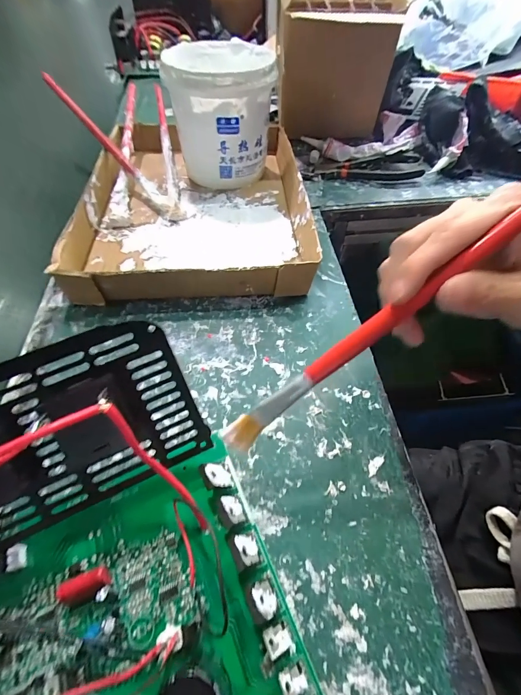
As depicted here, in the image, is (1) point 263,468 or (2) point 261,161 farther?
(2) point 261,161

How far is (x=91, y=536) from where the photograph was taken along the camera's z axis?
0.619 feet

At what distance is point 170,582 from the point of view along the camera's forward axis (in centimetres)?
17.6

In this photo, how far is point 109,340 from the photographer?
17.8 centimetres

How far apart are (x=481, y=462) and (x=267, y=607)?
0.33 metres

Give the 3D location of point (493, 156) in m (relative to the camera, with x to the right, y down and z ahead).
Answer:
(0.303, -0.248, 0.430)

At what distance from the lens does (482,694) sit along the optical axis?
15.7cm

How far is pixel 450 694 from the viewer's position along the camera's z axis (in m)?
0.16

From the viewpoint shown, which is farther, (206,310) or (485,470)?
(485,470)

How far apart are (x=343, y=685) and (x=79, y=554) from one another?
149 mm

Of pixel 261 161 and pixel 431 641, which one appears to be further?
pixel 261 161

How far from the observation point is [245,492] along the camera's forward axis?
8.19 inches

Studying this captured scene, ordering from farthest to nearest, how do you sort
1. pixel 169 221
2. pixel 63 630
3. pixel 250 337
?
1. pixel 169 221
2. pixel 250 337
3. pixel 63 630

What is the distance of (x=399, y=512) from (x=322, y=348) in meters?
0.13

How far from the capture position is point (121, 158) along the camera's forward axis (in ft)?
1.28

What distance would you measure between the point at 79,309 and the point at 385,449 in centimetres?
27.7

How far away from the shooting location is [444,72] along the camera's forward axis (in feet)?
1.60

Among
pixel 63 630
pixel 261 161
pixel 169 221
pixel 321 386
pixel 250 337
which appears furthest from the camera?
pixel 261 161

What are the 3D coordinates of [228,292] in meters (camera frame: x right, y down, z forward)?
(-0.029, -0.050, 0.302)

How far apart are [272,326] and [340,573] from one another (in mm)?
181

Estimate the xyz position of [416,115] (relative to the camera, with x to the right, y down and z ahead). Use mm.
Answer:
(231, -344, 490)

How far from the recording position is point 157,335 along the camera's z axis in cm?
18.6

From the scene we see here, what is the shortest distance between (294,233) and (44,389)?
0.928 feet
